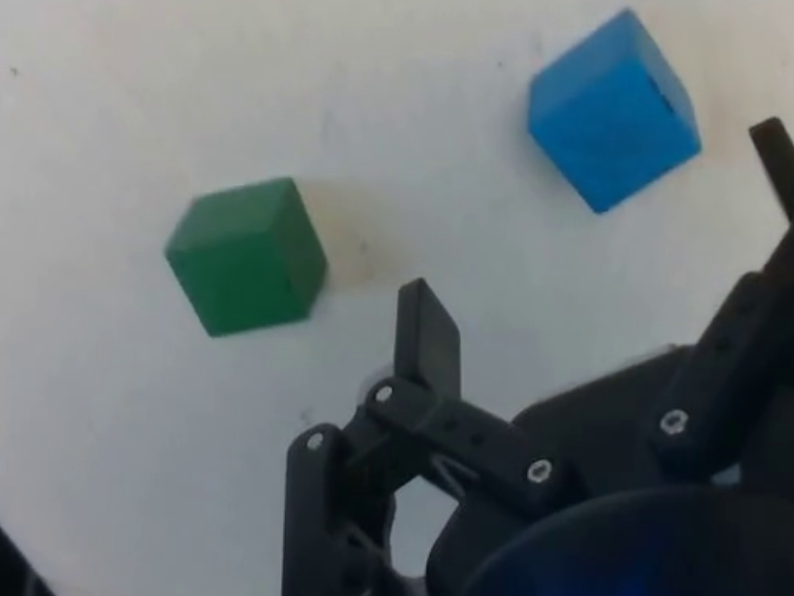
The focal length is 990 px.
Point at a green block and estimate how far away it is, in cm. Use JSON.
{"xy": [244, 251], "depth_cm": 42.2}
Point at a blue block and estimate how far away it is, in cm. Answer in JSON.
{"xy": [609, 109], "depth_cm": 36.8}
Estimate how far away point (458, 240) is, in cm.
46.6
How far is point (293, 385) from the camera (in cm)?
52.9
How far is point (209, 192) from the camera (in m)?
0.464
